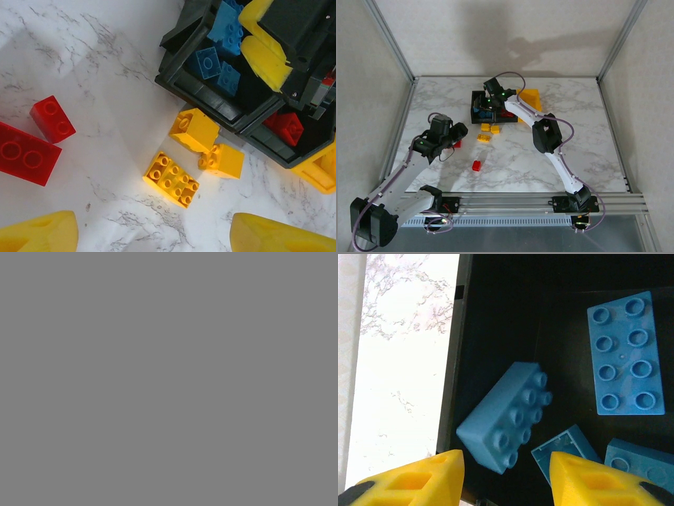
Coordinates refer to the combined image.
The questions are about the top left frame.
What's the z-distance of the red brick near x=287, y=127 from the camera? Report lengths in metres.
approx. 0.317 metres
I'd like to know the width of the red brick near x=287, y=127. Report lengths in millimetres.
approx. 42 millimetres
